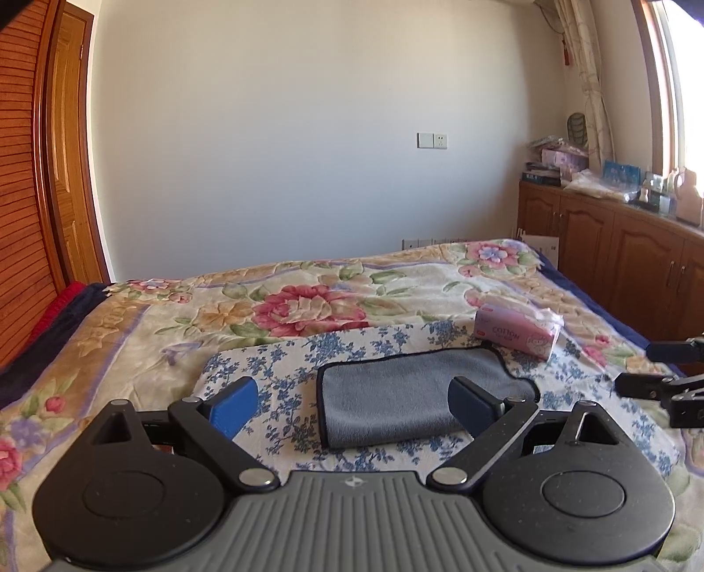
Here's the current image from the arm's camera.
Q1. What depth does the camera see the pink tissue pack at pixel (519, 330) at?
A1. Roughly 51.3 cm.

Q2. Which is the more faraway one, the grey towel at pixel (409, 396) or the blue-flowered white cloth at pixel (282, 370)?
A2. That would be the blue-flowered white cloth.

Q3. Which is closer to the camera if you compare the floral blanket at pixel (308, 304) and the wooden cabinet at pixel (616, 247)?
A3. Going with the floral blanket.

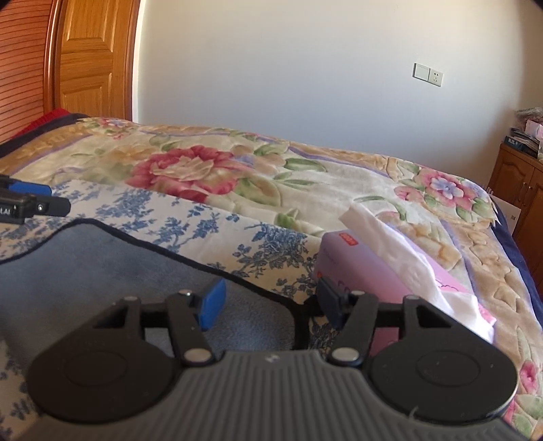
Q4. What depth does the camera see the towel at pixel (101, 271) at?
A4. Roughly 19.6 cm.

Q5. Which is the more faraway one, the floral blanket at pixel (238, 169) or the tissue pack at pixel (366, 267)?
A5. That would be the floral blanket.

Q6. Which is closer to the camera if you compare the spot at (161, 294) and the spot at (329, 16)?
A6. Going with the spot at (161, 294).

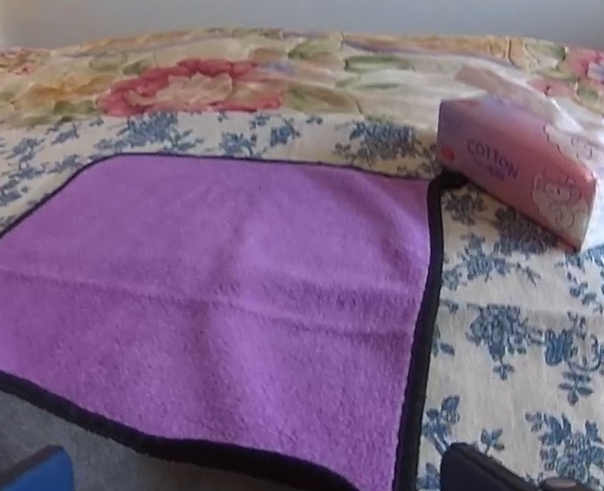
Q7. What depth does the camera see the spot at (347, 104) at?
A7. Roughly 64.4 cm.

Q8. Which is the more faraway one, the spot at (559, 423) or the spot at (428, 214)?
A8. That would be the spot at (428, 214).

